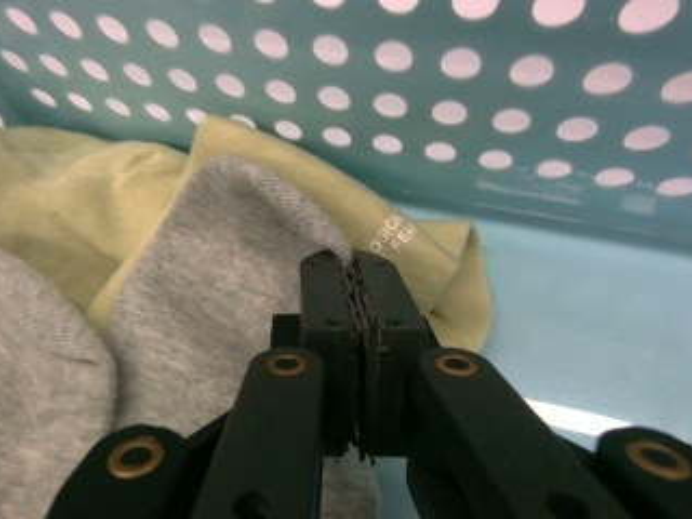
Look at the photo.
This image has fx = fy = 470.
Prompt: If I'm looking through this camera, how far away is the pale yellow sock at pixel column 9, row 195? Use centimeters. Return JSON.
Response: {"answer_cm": 12}

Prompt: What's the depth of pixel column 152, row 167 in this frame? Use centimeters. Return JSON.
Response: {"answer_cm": 14}

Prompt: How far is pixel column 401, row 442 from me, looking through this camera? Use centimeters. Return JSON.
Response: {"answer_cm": 8}

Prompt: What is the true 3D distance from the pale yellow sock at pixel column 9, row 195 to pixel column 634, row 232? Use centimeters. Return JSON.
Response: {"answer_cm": 18}

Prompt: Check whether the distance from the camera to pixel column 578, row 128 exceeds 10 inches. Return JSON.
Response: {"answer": false}

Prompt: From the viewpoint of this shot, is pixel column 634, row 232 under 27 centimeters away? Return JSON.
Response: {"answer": true}

